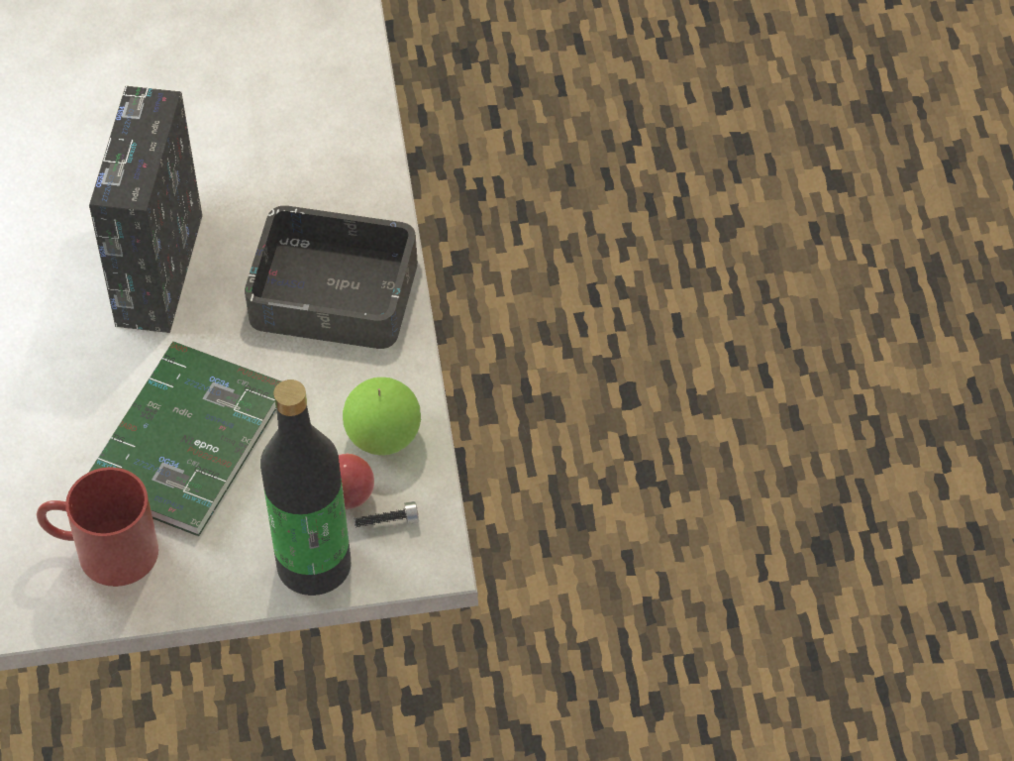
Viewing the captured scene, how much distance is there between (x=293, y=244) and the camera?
329.7cm

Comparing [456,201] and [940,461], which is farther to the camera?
[456,201]

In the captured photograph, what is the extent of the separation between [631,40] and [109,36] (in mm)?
1404

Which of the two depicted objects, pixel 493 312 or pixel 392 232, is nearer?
pixel 392 232

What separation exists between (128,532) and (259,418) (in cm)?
23.0

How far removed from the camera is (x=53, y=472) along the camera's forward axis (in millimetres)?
3134

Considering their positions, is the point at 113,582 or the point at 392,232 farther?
the point at 392,232

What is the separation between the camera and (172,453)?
10.248ft

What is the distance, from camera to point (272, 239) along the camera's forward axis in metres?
3.27

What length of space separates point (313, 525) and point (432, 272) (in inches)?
61.31

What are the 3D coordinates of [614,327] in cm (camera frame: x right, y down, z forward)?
(15.7, -7.7, 439.7)

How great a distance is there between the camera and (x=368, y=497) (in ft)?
10.12

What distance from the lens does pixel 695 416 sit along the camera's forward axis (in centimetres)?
430.2

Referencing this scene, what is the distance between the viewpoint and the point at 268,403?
124.30 inches

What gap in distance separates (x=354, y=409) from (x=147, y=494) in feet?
0.78

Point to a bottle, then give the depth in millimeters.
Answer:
(304, 498), 2896 millimeters

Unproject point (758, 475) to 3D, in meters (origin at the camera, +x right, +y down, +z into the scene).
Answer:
(0.353, 0.133, 4.241)

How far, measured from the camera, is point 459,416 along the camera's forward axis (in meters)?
4.31

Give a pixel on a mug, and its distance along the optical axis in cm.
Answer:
(108, 525), 308.9 cm
